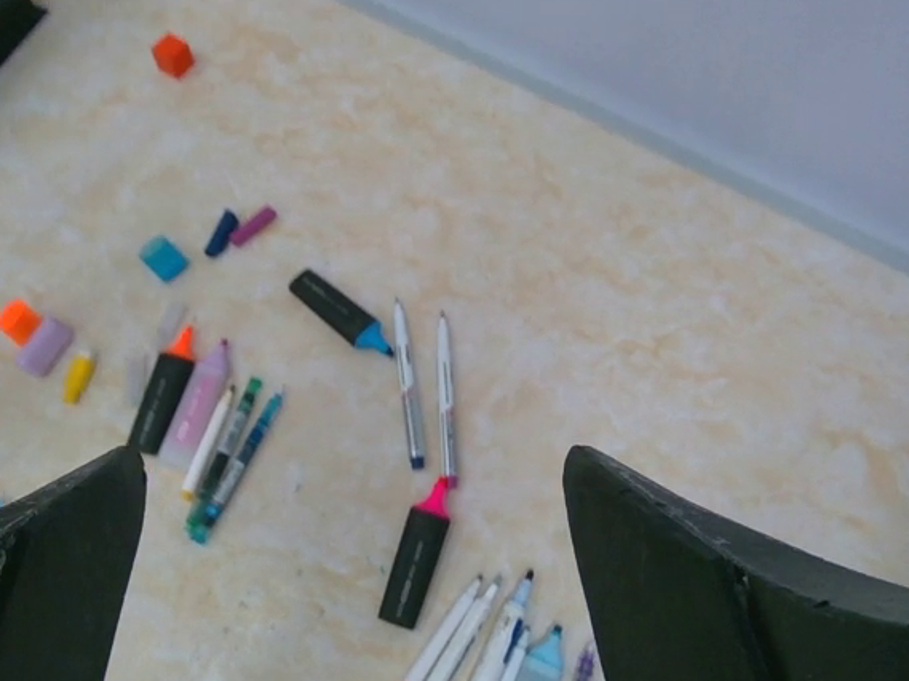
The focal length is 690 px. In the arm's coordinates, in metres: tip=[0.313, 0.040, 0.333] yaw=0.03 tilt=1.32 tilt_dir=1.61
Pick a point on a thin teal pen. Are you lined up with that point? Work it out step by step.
Thin teal pen: pixel (211, 507)
Spot straight below the gripper: (373, 619)
Offset right in the picture ≈ -0.108 m
Offset up in the picture ≈ 0.069 m
Picture right, in the arm's axes = (cos(yaw), sin(yaw)) = (cos(0.03), sin(0.03)) = (1.000, 0.030)
Picture up, in the arm's axes = (-sin(yaw), cos(yaw)) = (-0.030, 1.000)
Move = offset right × picture right + offset up × picture up = -0.108 × (1.000, 0.030) + 0.069 × (-0.030, 1.000) = (-0.110, 0.066) m
New position = tip + move = (0.313, 0.040) + (-0.110, 0.066) = (0.203, 0.106) m
Length of the move = √((-0.110)² + 0.066²) = 0.128 m
Lined up (within 0.02 m)? 0.128 ≥ 0.02, so no
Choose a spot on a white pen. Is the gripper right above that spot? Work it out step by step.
White pen: pixel (400, 315)
Spot straight below the gripper: (373, 619)
Offset right in the picture ≈ 0.019 m
Offset up in the picture ≈ 0.215 m
Picture right, in the arm's axes = (cos(yaw), sin(yaw)) = (cos(0.03), sin(0.03)) = (1.000, 0.030)
Picture up, in the arm's axes = (-sin(yaw), cos(yaw)) = (-0.030, 1.000)
Move = offset right × picture right + offset up × picture up = 0.019 × (1.000, 0.030) + 0.215 × (-0.030, 1.000) = (0.013, 0.216) m
New position = tip + move = (0.313, 0.040) + (0.013, 0.216) = (0.326, 0.256) m
Length of the move = √(0.013² + 0.216²) = 0.216 m
Lined up (within 0.02 m)? 0.216 ≥ 0.02, so no
